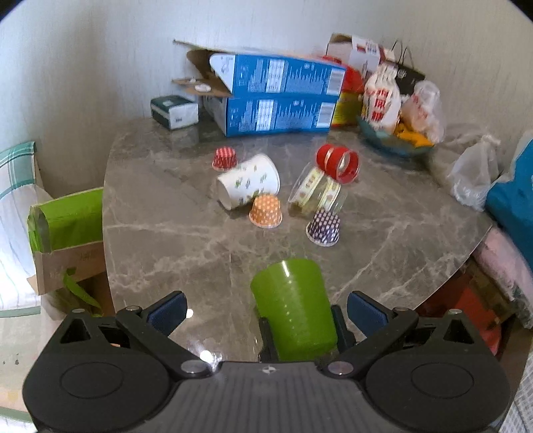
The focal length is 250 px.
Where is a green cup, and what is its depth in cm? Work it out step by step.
Pixel: (289, 292)
Edges: (268, 319), (328, 300)
Span in the image = √((328 - 268)² + (319 - 300)²) = 63 px
Real span ≈ 5.6 cm
Distance = focal length · real span / span in the image = 250 · 5.6 / 63 = 22.2 cm
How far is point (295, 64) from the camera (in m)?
0.47
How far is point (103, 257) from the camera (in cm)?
42.7
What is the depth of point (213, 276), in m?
0.29
